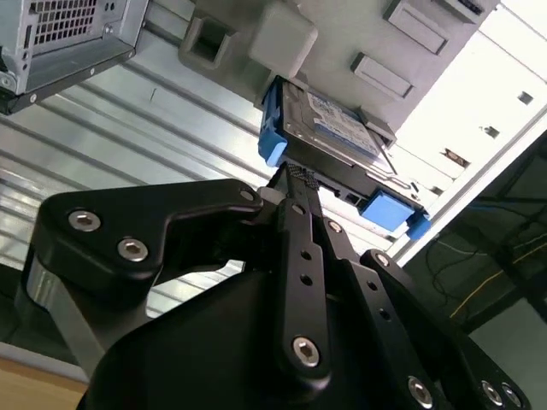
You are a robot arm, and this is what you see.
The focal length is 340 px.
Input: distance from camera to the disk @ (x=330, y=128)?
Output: 228mm.
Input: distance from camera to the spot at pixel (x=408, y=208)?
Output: 203mm.
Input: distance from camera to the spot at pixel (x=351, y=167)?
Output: 194mm.
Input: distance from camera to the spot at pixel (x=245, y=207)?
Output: 110mm.
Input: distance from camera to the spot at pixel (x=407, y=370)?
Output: 69mm.
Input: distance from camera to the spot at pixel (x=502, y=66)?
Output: 308mm.
